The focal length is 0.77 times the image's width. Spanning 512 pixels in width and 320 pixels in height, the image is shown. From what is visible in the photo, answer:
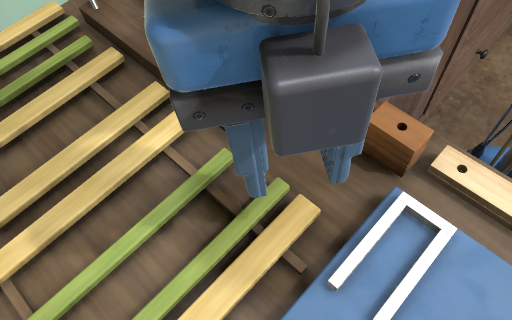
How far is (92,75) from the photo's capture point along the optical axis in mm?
395

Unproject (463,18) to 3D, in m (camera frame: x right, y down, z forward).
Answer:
(0.491, -0.335, 0.940)

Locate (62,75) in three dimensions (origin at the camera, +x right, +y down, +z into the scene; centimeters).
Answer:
(-20.4, -8.9, 41.9)

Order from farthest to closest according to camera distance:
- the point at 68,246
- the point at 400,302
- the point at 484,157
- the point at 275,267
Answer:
the point at 484,157 > the point at 68,246 > the point at 275,267 > the point at 400,302

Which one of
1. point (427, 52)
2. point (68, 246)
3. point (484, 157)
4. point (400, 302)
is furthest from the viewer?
point (484, 157)

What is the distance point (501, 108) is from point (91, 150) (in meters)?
1.50

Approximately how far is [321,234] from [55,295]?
20.0 centimetres

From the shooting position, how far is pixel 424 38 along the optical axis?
126mm

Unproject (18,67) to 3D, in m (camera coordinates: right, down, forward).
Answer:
(-0.257, -0.100, 0.430)

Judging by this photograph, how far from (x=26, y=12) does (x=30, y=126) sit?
8.14 inches

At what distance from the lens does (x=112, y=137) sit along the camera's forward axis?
35.7 centimetres

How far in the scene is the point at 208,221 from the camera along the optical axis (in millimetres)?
321

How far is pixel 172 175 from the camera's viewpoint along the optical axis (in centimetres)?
34.6

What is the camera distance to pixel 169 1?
11.3 centimetres

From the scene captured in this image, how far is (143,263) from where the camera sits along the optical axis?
30.7 centimetres

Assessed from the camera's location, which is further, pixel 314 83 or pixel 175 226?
pixel 175 226

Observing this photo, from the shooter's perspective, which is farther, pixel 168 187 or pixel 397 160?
pixel 168 187

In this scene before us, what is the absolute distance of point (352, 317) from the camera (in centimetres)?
26.0

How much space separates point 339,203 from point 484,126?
131.1 cm

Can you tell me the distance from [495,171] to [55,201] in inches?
14.58

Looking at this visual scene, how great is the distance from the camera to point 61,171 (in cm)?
33.8

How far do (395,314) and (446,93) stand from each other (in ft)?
4.21

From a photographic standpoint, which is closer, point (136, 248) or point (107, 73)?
point (136, 248)
